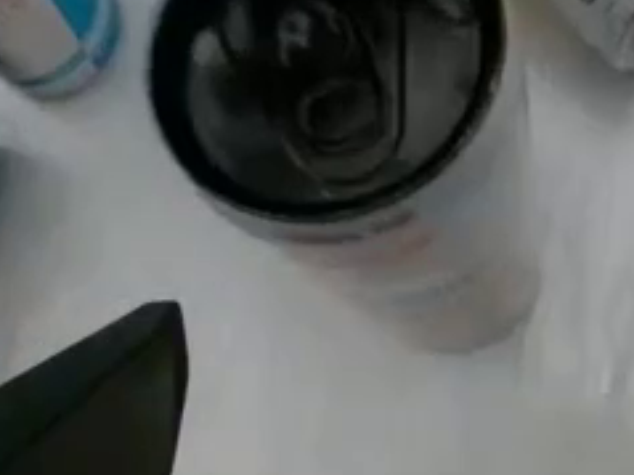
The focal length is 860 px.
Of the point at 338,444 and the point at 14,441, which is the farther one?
the point at 338,444

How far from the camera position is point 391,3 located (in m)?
0.12

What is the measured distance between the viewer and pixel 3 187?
32.4cm

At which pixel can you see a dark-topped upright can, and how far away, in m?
(330,75), 0.124 m

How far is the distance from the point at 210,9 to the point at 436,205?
4.5 cm

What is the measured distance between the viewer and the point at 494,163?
0.427ft

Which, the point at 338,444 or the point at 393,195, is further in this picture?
the point at 338,444

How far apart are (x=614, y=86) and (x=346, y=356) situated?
0.399ft

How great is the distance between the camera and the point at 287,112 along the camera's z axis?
125mm

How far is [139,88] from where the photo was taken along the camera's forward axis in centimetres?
31.8

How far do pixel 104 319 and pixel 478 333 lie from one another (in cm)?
13.3

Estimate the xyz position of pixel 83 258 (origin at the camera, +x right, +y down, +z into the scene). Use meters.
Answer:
(-0.080, 0.007, 0.308)

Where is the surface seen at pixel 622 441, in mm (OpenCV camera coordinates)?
(88, 59, 245)

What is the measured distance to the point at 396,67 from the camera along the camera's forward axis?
0.12 meters

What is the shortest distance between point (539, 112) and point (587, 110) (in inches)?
0.60

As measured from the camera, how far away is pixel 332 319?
0.910 feet

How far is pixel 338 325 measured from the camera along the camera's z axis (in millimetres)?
276

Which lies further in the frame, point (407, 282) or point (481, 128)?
point (407, 282)
